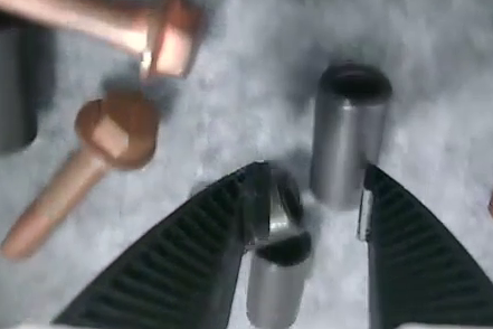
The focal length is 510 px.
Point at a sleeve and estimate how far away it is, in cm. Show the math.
Location: (350, 122)
Edges: (313, 130), (382, 142)
Apparent size = sqrt((382 - 313)**2 + (142 - 130)**2) = 70 px
Physical size ~ 1.8 cm
Depth = focal length * physical size / apparent size = 510 * 1.8 / 70 = 13.1 cm
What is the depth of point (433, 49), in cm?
12.2
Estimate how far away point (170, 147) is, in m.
0.14
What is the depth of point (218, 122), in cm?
13.7
